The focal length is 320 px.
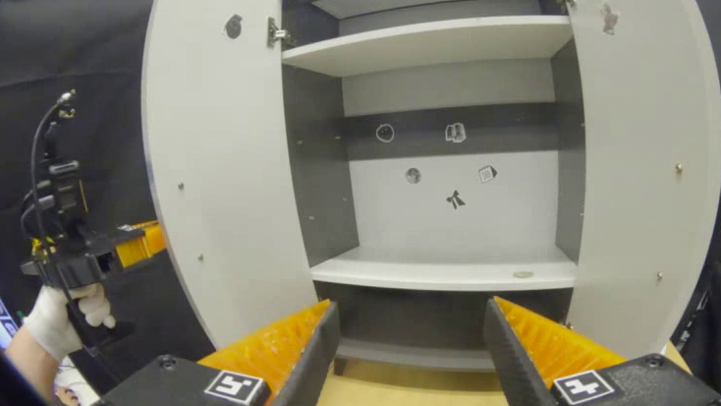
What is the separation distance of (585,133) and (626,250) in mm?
123

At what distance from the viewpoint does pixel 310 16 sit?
32.9 centimetres

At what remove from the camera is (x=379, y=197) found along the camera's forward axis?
0.457m

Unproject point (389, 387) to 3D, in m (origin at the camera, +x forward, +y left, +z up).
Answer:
(0.410, -0.032, -0.327)

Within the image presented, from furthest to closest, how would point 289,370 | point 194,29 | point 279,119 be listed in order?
point 279,119 → point 194,29 → point 289,370

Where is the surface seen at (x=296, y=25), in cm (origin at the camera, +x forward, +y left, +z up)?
(30.7, 8.4, 23.1)

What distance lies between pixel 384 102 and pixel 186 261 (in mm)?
332

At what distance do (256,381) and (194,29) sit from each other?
0.267m

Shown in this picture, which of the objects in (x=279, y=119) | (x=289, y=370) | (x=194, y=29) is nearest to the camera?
(x=289, y=370)

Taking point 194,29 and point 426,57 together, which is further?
point 426,57

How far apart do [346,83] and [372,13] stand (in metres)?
0.126

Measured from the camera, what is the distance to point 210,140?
23.3 centimetres

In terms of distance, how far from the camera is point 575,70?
22.1cm

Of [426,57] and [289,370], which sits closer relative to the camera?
[289,370]

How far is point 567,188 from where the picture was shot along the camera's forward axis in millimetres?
315

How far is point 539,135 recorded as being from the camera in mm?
356

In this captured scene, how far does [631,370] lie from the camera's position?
0.050 m

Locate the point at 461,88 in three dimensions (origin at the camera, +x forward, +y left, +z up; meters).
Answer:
(0.370, -0.129, 0.170)

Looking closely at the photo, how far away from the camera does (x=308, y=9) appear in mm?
323

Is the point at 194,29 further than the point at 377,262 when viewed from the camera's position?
No

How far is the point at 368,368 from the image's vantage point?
44.9 centimetres

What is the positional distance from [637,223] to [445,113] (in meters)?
0.303

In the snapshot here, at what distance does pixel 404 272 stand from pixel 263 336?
0.254m
